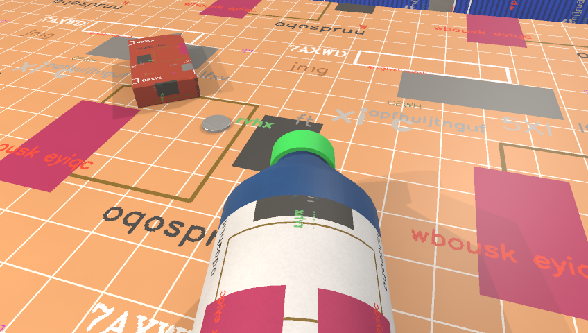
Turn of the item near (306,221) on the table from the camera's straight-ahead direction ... 3°
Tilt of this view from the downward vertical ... 50°
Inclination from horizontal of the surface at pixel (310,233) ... 5°
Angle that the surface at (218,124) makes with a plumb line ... 90°
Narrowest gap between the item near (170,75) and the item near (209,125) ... 3.0cm
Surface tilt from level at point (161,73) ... 0°
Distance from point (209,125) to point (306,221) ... 16.3cm
